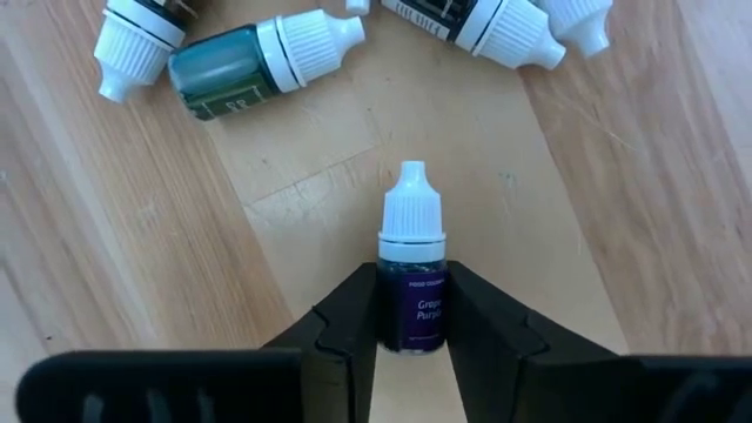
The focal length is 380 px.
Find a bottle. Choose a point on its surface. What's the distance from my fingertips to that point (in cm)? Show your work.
Where the fingertips would meet: at (413, 281), depth ~ 11.0 cm
Bottle: at (260, 60), depth ~ 9.1 cm
Ahead = object depth - fingertip depth = 9.1 - 11.0 = -1.9 cm
Right of the fingertips ~ -3.9 cm
Down from the fingertips ~ -5.6 cm
Total distance = sqrt(ahead**2 + right**2 + down**2) = sqrt((-1.9)**2 + (-3.9)**2 + (-5.6)**2) = 7.1 cm
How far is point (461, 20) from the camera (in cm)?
9.1
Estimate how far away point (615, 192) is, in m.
0.107
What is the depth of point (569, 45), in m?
0.104
